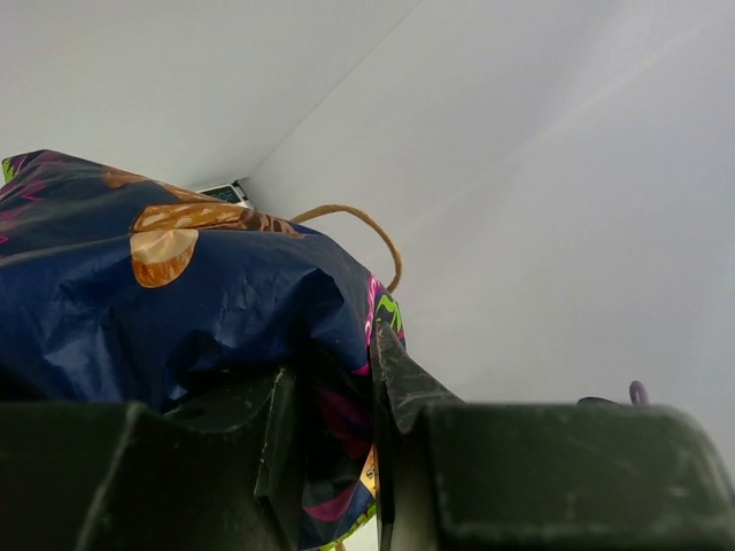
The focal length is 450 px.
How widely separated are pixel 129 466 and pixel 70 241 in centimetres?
8.7

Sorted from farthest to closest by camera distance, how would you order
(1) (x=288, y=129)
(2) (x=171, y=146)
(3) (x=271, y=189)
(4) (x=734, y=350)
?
(3) (x=271, y=189)
(1) (x=288, y=129)
(4) (x=734, y=350)
(2) (x=171, y=146)

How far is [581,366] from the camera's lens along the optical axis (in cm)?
69.1

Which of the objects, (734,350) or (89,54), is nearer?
(89,54)

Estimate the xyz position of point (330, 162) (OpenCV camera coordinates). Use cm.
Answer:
(-4.7, -19.4, 74.6)

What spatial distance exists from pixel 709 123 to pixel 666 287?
210mm

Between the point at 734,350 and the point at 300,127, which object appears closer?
the point at 734,350

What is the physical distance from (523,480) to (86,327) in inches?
3.36

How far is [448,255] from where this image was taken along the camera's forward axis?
0.718 meters

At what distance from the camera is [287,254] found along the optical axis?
0.100 metres

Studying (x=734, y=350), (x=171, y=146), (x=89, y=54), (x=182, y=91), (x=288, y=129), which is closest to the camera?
(x=89, y=54)

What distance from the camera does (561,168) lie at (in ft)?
2.024

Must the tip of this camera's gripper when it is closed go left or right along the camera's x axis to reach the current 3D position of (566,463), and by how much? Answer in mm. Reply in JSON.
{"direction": "right", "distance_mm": 20}

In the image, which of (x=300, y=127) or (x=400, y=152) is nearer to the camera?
(x=400, y=152)

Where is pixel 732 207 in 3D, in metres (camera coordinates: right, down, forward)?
(0.454, -0.088, 0.542)

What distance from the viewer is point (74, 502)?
0.030 m

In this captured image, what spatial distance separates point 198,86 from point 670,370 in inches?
28.37

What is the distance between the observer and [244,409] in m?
0.076

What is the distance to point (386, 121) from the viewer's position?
689 mm

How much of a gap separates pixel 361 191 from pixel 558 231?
308 millimetres

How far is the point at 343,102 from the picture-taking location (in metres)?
0.706

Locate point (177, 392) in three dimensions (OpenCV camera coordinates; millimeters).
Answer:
(-35, 22, 88)

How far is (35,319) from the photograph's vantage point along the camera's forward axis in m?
0.083

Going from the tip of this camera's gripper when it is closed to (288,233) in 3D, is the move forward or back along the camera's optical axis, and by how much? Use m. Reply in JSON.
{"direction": "back", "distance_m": 0.036}

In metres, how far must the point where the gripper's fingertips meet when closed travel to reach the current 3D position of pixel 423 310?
0.625

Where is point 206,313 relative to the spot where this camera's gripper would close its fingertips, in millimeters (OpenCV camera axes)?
(-25, -10, -61)

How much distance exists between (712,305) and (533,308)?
0.733 feet
